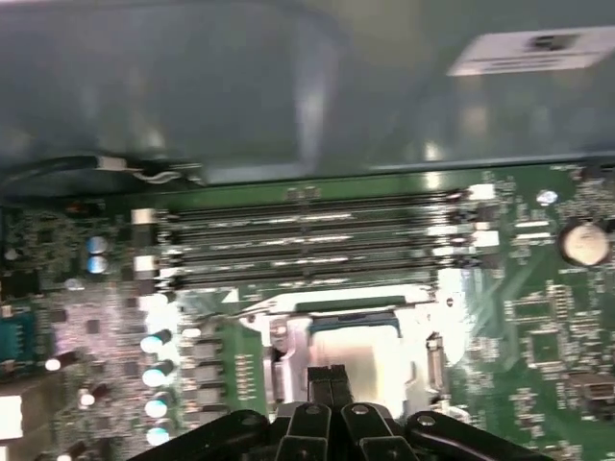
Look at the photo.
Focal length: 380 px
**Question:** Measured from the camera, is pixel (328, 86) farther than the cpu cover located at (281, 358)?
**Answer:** no

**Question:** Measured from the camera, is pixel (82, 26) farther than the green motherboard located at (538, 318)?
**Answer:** no

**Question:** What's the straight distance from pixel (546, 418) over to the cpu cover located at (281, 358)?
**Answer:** As the crow flies, pixel (546, 418) to the cpu cover located at (281, 358) is 13.0 centimeters.

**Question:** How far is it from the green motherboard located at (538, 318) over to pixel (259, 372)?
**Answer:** The distance of the green motherboard located at (538, 318) from pixel (259, 372) is about 13.6 centimeters.

